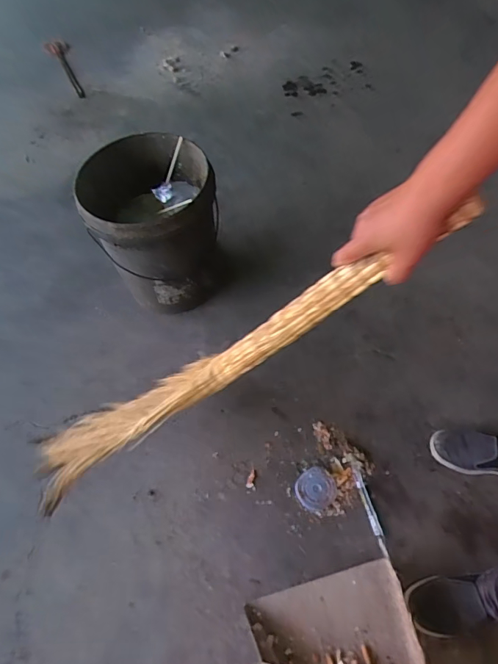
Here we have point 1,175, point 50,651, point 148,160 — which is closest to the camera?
point 50,651

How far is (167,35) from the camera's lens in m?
2.219

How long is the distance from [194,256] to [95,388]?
431mm

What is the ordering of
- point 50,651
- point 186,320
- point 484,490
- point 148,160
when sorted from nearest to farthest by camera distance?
point 50,651 → point 484,490 → point 148,160 → point 186,320

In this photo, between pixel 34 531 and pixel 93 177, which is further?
pixel 93 177

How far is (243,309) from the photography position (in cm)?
127.5

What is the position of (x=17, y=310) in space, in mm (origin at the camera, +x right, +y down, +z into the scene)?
(-677, -63, 1270)

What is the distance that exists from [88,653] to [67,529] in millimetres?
240

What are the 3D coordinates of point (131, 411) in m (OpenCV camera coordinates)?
(-0.217, 0.147, 0.799)

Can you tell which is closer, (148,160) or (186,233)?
(186,233)

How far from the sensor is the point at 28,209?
1.516 m

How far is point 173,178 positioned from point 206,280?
0.294m

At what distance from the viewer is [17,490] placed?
39.64 inches

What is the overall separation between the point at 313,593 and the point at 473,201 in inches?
29.32

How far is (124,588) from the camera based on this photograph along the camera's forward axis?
2.979 ft

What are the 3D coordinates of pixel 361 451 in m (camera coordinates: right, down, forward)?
(0.260, 0.278, 1.011)

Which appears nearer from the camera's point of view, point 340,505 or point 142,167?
point 340,505

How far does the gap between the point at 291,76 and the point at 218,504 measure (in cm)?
177.6

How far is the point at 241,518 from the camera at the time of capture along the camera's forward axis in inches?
37.38

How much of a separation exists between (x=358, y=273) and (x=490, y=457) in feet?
2.169

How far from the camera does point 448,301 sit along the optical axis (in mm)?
1216

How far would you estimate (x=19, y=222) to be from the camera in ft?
4.862

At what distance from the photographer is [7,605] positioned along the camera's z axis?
2.927ft
